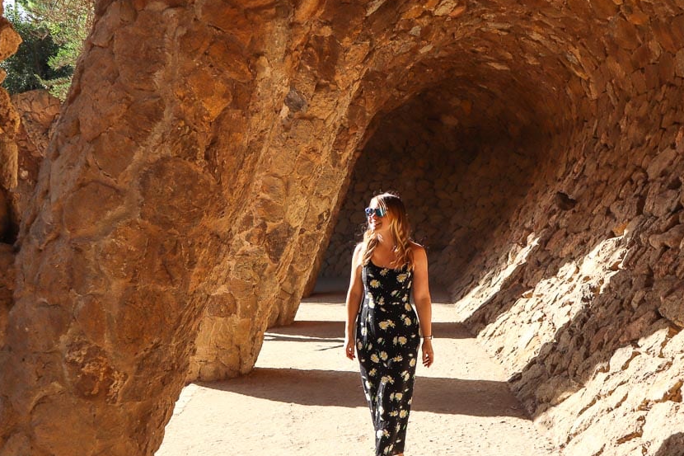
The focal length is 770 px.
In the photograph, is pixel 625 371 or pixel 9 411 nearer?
pixel 9 411

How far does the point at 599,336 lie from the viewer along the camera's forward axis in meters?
4.79

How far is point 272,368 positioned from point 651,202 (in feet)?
10.9

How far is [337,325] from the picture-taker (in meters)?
9.11

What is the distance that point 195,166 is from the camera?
2834 millimetres

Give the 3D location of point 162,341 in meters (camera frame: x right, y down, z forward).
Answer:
(-0.67, 0.43, 2.96)

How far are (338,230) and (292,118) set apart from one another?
1014 cm

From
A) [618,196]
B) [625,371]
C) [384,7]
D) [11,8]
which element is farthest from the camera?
[11,8]

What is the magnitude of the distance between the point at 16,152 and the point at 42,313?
0.75 meters

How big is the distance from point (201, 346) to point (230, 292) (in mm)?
470

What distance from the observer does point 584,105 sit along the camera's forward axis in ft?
28.2

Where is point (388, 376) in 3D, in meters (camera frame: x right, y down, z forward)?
(0.23, 0.73, 3.80)

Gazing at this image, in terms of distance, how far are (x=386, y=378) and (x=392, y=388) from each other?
0.19 ft

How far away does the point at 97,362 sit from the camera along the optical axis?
9.22ft

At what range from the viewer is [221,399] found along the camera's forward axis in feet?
17.9

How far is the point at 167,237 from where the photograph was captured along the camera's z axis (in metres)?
2.84

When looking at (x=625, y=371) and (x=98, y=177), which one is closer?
(x=98, y=177)

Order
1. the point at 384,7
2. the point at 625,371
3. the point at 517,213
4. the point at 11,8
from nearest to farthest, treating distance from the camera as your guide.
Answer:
the point at 625,371 < the point at 384,7 < the point at 517,213 < the point at 11,8

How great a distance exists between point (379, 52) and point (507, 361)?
3.01 m

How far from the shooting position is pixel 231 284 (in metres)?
6.15

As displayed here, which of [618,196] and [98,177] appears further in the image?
[618,196]

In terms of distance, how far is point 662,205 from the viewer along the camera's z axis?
533 centimetres

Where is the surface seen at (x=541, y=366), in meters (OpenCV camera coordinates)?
(1.45, 1.00, 5.49)
